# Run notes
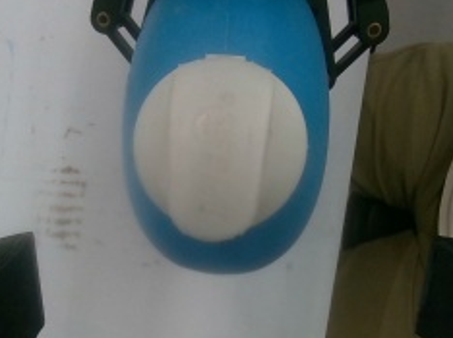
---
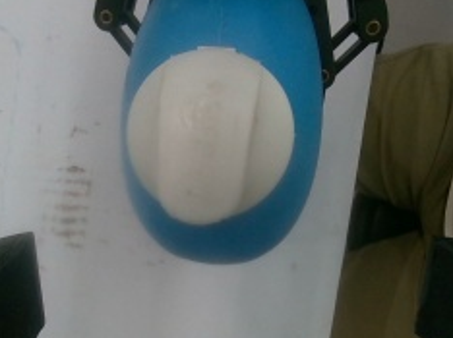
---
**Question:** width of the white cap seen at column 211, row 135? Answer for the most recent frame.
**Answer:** 0.031 m

